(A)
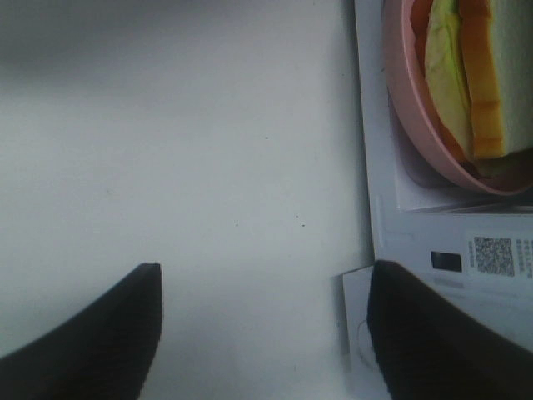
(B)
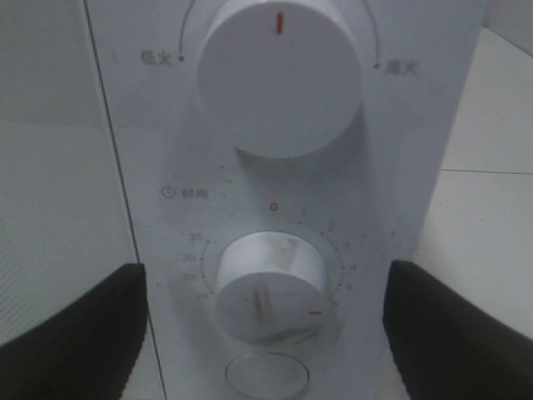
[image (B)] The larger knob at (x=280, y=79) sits 6.2 cm from the gripper's fingertips.
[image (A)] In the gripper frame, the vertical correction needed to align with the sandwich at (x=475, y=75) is 3.8 cm up.
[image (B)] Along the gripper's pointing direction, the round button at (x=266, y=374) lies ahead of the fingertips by 3.6 cm.
